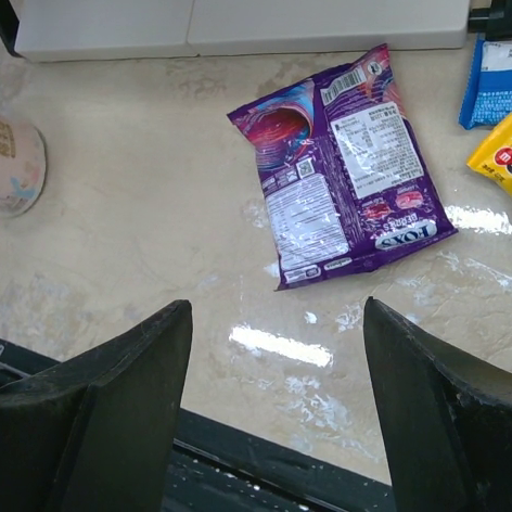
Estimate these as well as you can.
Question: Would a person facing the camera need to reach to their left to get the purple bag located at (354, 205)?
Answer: yes

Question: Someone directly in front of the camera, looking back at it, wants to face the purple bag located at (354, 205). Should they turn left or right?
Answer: left

